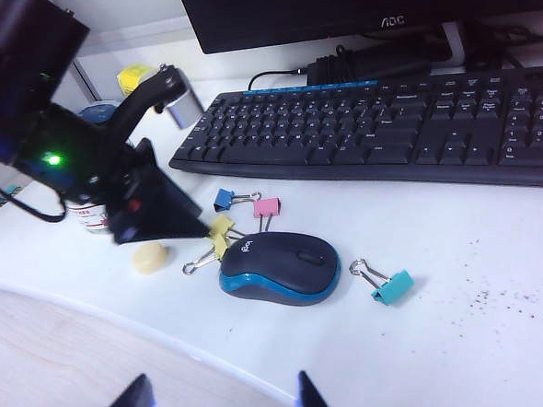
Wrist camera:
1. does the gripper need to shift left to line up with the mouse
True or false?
False
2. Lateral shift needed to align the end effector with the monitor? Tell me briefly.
Roughly 0.074 meters right.
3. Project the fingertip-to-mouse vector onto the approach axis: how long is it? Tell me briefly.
Roughly 0.178 meters.
